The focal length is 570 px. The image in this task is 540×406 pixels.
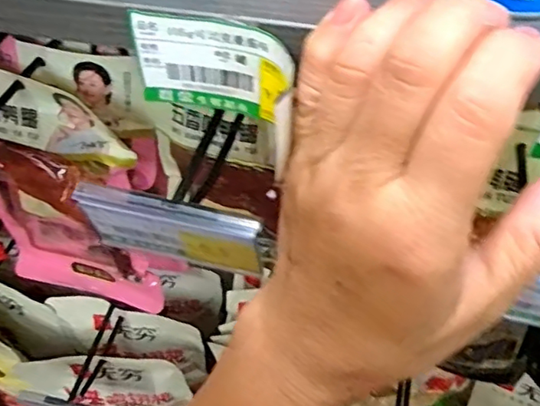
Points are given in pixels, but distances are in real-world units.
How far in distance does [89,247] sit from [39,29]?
354mm

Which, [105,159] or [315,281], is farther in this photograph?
[105,159]

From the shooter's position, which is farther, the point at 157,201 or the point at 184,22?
the point at 157,201

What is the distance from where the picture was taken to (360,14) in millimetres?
166

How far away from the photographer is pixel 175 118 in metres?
0.397

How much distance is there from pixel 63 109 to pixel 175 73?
0.704 feet

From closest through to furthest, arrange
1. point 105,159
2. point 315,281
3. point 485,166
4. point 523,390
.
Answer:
point 485,166 → point 315,281 → point 105,159 → point 523,390

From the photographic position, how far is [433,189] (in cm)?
14.7

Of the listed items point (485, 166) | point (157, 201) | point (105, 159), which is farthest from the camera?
point (105, 159)

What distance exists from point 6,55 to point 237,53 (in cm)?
29.2

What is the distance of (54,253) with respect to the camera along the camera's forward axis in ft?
1.822

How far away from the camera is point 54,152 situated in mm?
416

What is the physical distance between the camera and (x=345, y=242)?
16.3 cm

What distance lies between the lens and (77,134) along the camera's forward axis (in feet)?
1.333

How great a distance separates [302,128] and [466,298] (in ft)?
0.242

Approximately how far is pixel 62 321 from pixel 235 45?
508 millimetres

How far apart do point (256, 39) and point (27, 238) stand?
1.382ft

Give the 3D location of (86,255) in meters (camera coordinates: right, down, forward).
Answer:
(-0.174, 0.050, 0.559)

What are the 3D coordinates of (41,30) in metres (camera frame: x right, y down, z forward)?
(-0.088, -0.067, 0.229)

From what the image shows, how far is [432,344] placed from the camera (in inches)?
6.84

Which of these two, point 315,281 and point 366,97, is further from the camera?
point 315,281

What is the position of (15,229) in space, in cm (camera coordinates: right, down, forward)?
(-22.5, 2.4, 52.7)

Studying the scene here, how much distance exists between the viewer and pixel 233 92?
0.686 feet
